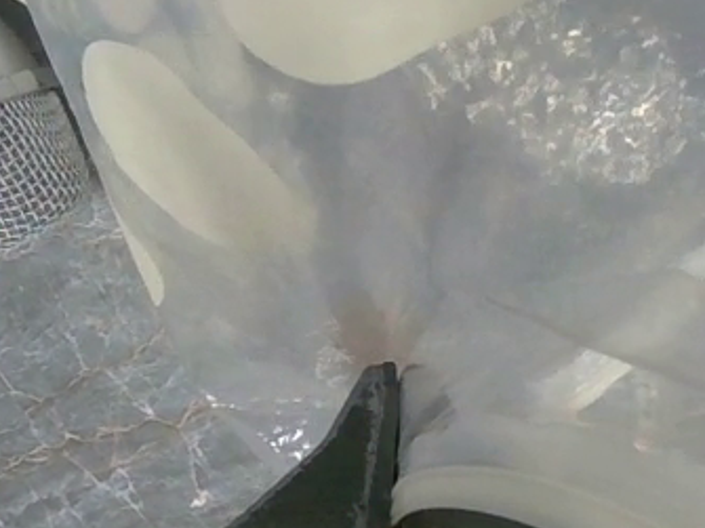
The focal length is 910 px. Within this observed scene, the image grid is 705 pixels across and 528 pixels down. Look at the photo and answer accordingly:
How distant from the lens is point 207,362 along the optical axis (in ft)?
0.867

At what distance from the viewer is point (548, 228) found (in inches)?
10.12

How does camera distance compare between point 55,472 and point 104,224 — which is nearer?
point 104,224

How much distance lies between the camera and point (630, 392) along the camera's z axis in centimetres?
26.7

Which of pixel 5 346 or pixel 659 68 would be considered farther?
pixel 5 346

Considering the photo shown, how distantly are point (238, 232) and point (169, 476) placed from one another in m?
0.081

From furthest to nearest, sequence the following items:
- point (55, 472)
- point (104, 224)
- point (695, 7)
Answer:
point (55, 472) → point (104, 224) → point (695, 7)

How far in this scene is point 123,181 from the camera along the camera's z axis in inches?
9.61

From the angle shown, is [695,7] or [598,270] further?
[598,270]

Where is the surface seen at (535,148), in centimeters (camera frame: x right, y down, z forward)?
(5.1, -3.2, 25.0)

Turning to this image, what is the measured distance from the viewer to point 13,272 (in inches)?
10.28

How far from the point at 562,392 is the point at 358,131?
97 millimetres

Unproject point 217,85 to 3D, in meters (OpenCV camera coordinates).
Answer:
(-0.035, -0.048, 0.246)

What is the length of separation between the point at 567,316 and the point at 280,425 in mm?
90

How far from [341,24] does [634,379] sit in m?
0.133

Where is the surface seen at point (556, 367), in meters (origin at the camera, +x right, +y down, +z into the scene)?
(0.060, 0.030, 0.265)

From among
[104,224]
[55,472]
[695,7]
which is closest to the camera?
[695,7]

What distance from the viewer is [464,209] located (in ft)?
0.838

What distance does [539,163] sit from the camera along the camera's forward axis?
0.251m

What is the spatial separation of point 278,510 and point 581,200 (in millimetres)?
186

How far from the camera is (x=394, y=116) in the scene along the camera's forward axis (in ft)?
0.814

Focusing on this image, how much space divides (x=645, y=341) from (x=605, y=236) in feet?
0.114

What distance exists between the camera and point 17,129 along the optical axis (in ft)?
0.691
